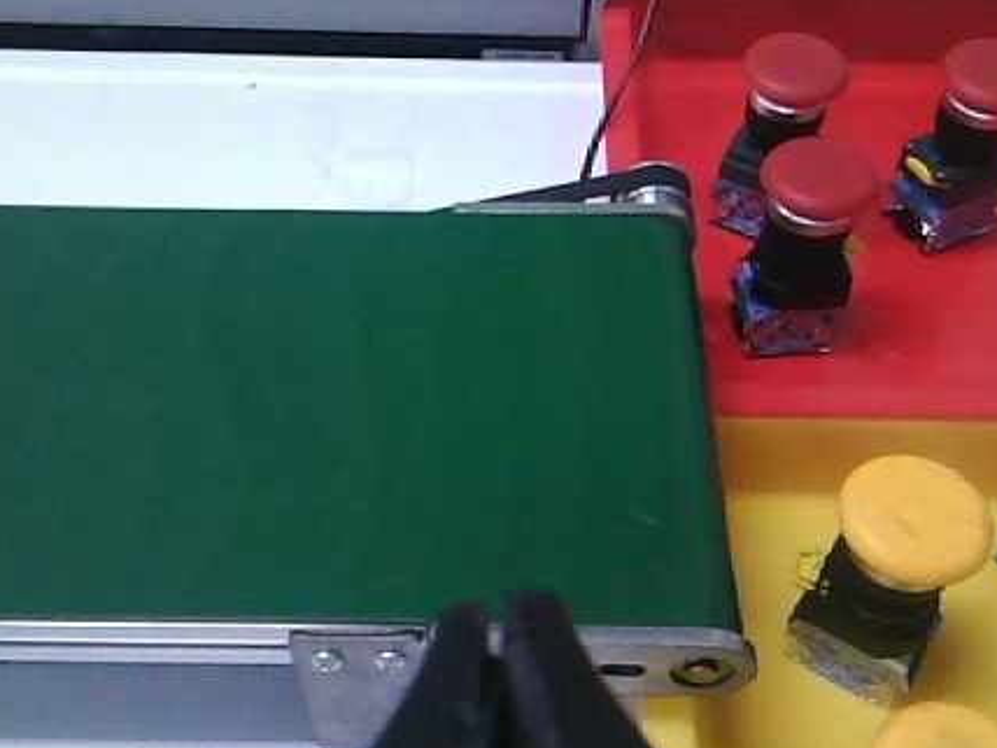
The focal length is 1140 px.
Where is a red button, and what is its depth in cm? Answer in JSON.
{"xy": [795, 71], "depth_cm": 41.2}
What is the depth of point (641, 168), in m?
0.388
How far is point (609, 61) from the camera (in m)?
0.497
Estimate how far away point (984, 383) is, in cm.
41.7
